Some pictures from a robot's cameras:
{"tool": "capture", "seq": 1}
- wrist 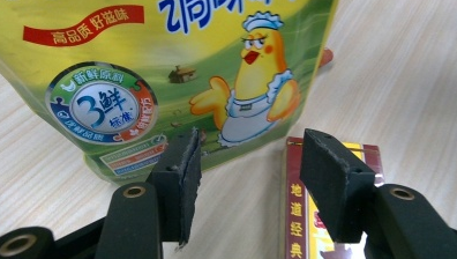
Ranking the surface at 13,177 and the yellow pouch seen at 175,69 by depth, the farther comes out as the surface at 13,177.
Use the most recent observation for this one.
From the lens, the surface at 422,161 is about 178 millimeters away.
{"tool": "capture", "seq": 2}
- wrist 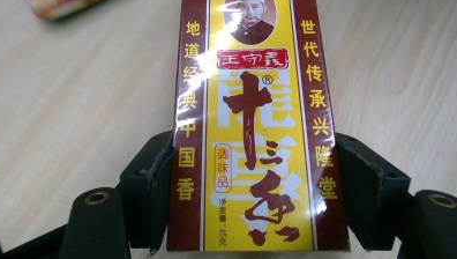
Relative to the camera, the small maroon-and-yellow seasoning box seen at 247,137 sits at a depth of 80 millimeters.
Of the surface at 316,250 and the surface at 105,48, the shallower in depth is the surface at 316,250.
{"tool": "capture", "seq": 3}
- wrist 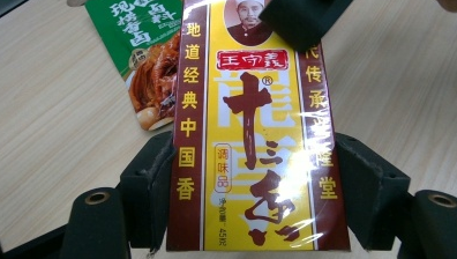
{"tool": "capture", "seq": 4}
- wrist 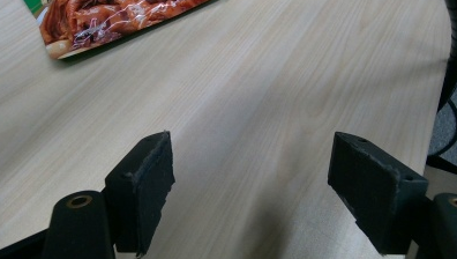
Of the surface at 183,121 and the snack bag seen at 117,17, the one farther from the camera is the snack bag seen at 117,17.
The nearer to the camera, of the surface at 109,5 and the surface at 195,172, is the surface at 195,172.
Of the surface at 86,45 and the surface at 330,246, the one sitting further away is the surface at 86,45.
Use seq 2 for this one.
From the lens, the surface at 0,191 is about 110 millimeters away.
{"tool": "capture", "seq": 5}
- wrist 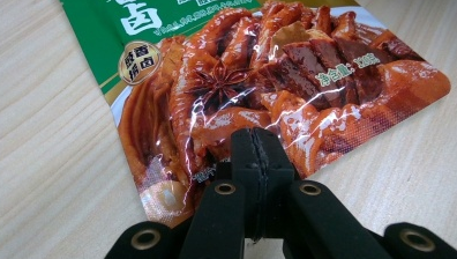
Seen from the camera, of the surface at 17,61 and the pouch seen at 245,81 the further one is the surface at 17,61.
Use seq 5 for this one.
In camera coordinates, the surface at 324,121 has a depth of 117 millimeters.
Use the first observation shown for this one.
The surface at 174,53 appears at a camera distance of 99 millimeters.
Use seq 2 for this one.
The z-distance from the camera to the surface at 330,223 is 72 millimeters.
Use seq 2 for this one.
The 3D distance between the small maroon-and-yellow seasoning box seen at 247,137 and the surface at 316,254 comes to 57 millimeters.
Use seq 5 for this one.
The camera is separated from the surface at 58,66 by 142 millimeters.
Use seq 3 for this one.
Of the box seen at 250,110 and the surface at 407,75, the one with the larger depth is the surface at 407,75.
